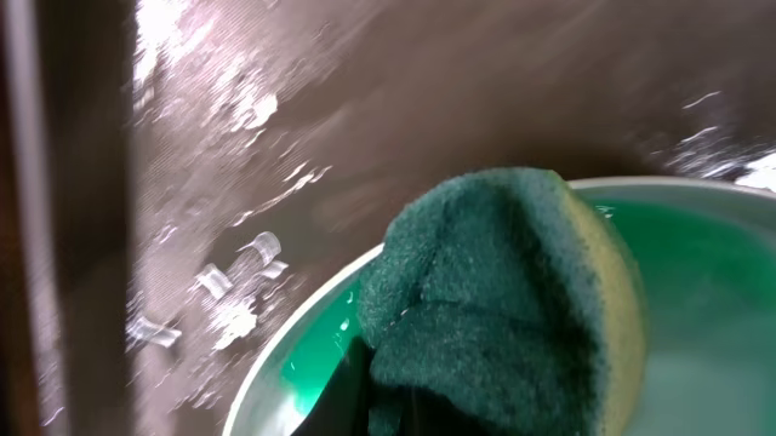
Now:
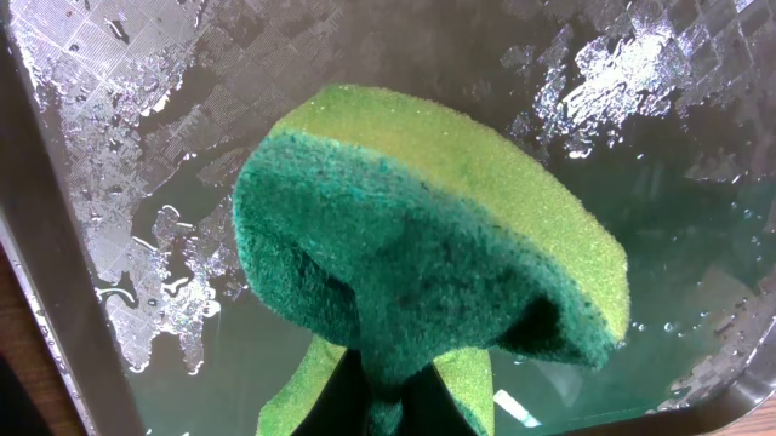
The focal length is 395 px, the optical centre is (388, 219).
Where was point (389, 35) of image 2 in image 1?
[664, 62]
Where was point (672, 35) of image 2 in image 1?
out of view
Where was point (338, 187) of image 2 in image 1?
moved
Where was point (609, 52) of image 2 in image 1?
out of view
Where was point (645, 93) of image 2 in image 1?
out of view
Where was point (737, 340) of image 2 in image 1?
out of view
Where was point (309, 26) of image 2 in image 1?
[547, 25]
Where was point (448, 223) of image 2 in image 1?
moved
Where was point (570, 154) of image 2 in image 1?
out of view
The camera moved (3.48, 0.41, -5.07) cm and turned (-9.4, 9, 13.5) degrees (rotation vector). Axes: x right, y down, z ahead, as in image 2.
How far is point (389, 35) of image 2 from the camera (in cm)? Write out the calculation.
In image 1: (664, 62)
Lens distortion: small
Without the rotation = (664, 62) rotated by (9.4, -9, -13.5) degrees = (551, -56)
Shift in x = 551 - 389 = 162 px
Pixels from centre = 551 - 388 = 163 px
Depth = (focal length · move right - pixels from centre · move ahead) / shift = (395 · 3.48 - 163 · (-5.07)) / 162 = (1374.6 - (-826.41)) / 162 = 2201.01 / 162 = 13.6 cm
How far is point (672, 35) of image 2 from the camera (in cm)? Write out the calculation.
In image 1: out of view, so can't triangulate
Estimated depth ≈ 15.5 cm
